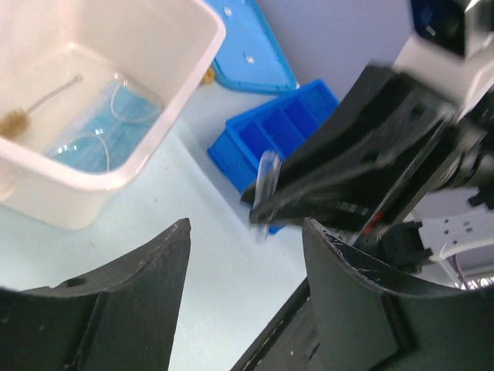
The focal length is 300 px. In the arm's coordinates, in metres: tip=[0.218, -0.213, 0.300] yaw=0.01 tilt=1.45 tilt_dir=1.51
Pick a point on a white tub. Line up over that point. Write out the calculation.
White tub: at (164, 42)
Where the gripper would land: (129, 311)
Offset right in the image ≈ -0.042 m (measured in the arm's xy plane; from this camera angle, the point appears right of the landing spot)
Offset up in the image ≈ 0.363 m
Image right, in the arm's axes = (cos(yaw), sin(yaw)) = (cos(0.01), sin(0.01)) = (1.000, 0.010)
Image up, in the arm's axes = (-sin(yaw), cos(yaw)) = (-0.010, 1.000)
Move = offset right * image right + offset up * image up = -0.042 * (1.000, 0.010) + 0.363 * (-0.010, 1.000) = (-0.046, 0.363) m
Goal = tip + move = (0.218, -0.213) + (-0.046, 0.363) = (0.172, 0.150) m
Length of the move = sqrt((-0.046)^2 + 0.363^2) = 0.366 m
Lined up before moving (within 0.02 m)? 0.366 >= 0.02, so no
